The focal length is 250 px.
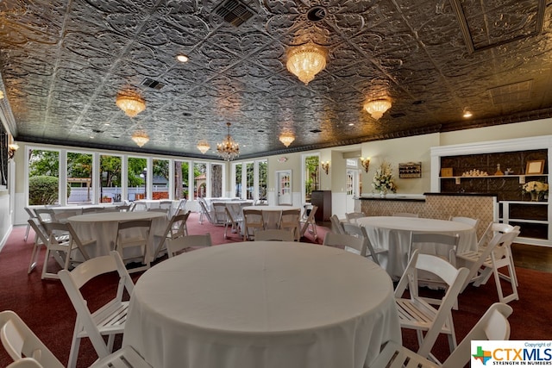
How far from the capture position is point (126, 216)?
13.9 ft

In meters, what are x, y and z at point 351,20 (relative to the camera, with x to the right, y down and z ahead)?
(0.76, -1.65, 2.51)

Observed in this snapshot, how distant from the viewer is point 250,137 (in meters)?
8.41

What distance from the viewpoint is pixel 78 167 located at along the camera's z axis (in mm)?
9453

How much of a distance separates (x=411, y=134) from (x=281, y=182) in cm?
581

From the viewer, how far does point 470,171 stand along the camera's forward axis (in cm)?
656

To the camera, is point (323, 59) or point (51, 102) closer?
point (323, 59)

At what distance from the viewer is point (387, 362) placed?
44.4 inches

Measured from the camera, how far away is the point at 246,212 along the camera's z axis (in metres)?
5.29

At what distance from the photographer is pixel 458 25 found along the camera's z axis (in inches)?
102

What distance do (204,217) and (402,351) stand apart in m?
9.82

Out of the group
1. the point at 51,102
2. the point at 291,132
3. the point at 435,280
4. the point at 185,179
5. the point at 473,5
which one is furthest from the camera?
the point at 185,179

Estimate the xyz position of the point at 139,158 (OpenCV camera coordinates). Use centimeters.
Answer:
(-598, -113, 1089)

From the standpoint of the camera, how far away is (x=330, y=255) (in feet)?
6.05

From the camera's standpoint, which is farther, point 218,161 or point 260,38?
point 218,161

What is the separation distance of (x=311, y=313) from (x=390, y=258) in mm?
2592

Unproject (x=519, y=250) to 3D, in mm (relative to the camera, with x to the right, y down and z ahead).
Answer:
(5059, 1379, 5172)

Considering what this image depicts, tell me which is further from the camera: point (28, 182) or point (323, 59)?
point (28, 182)

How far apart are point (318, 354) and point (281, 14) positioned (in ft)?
8.95

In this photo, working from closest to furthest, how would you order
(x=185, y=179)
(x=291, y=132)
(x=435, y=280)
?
(x=435, y=280) < (x=291, y=132) < (x=185, y=179)

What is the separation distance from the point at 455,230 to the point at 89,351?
3897mm

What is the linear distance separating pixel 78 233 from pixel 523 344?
16.6 feet

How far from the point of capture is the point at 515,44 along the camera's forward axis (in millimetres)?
2938
